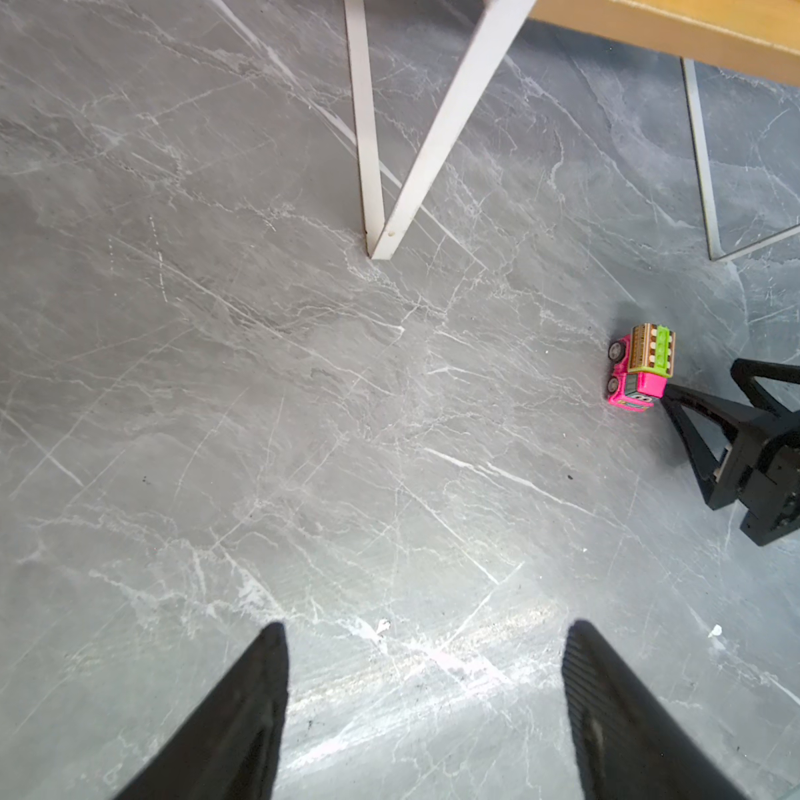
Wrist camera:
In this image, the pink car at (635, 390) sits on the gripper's right.
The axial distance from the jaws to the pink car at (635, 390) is 19 centimeters.
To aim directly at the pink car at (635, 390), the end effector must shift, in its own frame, down.
